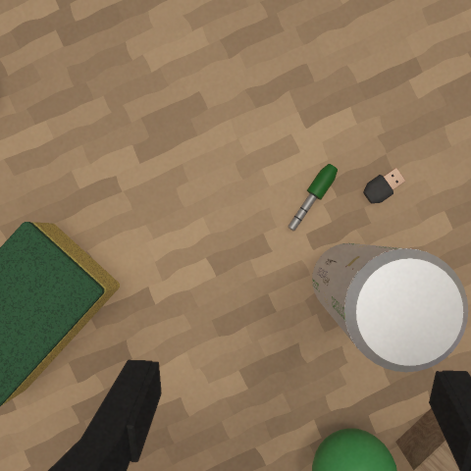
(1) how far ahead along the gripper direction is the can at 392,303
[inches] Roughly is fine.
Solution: 2 in ahead.
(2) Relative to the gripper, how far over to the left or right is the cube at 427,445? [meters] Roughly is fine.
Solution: 0.10 m right, roughly.
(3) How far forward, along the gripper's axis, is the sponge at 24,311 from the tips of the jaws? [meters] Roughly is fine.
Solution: Looks like 0.13 m.
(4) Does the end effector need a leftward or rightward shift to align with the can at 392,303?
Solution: Confirmed: right.
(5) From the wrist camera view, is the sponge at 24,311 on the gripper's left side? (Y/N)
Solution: Y
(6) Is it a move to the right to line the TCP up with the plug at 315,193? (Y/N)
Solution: Y
